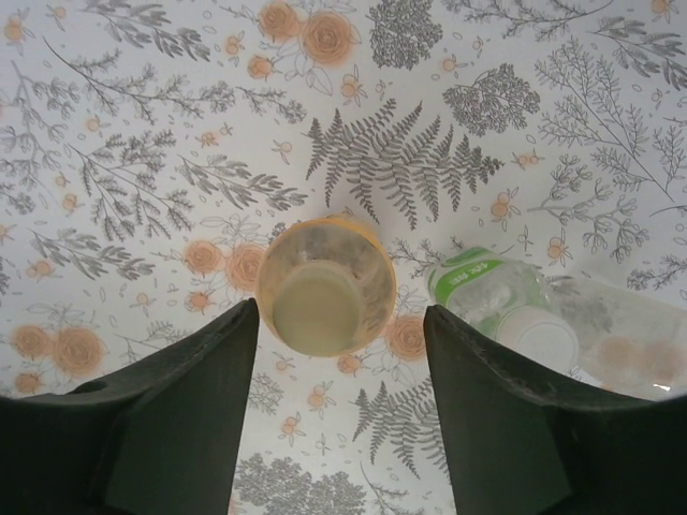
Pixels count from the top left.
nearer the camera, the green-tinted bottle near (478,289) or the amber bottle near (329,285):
amber bottle
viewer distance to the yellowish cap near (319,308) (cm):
15.9
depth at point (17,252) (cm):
35.9
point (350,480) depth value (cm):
37.6
